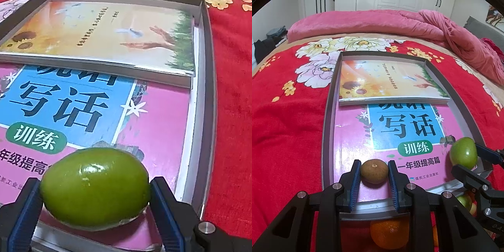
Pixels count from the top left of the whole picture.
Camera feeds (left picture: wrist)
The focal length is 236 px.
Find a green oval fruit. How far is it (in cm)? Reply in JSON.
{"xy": [93, 187], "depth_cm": 10.1}
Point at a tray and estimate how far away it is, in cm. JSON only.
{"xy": [209, 99], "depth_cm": 14.7}
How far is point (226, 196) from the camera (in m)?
0.125
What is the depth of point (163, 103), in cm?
17.9
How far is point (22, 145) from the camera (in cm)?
16.5
